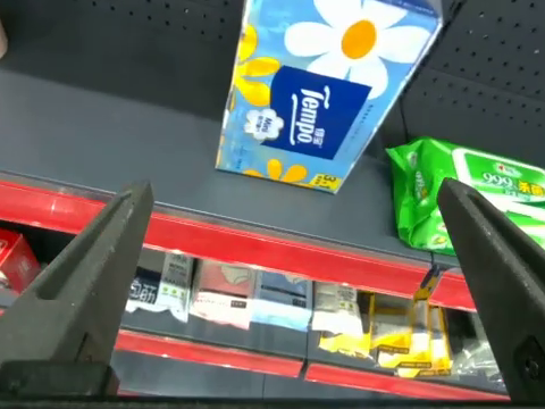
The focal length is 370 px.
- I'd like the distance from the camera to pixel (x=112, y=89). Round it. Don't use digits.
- Forty-three centimetres
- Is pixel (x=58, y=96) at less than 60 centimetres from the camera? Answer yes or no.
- Yes
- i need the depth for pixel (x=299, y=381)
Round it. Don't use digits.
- One hundred ten centimetres
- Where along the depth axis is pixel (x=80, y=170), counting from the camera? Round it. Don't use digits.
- Thirty-five centimetres
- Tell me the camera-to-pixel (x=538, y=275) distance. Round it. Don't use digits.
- Nine centimetres
